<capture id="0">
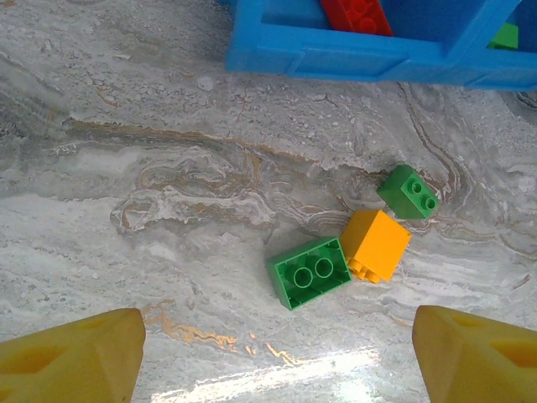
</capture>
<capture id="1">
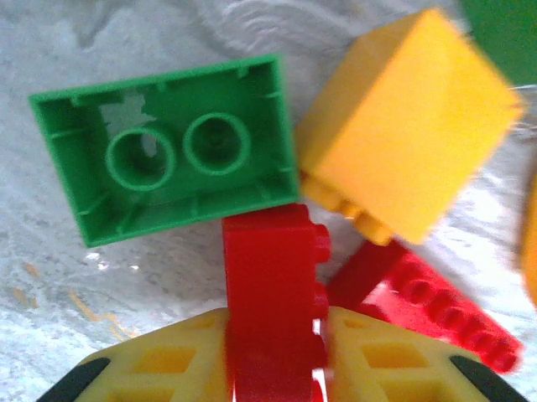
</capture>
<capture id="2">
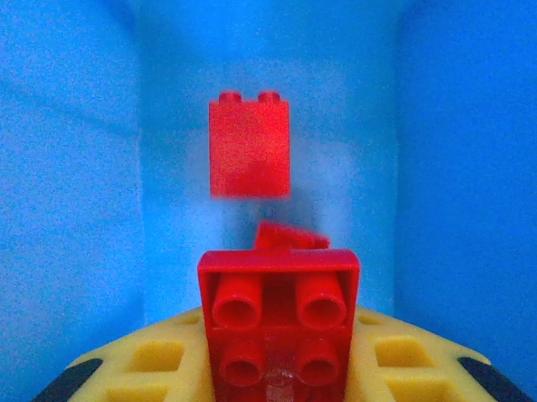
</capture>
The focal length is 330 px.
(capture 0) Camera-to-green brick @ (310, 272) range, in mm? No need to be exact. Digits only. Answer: 214
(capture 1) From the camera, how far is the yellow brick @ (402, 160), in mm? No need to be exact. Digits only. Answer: 68
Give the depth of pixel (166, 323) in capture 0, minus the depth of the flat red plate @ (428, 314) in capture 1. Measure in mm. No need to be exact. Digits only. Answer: 110
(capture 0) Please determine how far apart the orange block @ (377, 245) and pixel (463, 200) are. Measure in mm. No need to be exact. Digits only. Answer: 121
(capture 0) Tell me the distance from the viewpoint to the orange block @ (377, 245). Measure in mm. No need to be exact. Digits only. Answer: 219
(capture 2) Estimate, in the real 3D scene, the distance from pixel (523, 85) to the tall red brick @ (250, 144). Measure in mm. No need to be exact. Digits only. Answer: 88
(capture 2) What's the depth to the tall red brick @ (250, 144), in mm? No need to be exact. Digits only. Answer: 132
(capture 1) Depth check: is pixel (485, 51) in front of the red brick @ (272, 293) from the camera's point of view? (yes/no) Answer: No.
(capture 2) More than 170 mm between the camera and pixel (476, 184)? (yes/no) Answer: No.
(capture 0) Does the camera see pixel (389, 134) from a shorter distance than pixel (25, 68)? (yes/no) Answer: No.
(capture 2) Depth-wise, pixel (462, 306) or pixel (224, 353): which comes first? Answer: pixel (224, 353)
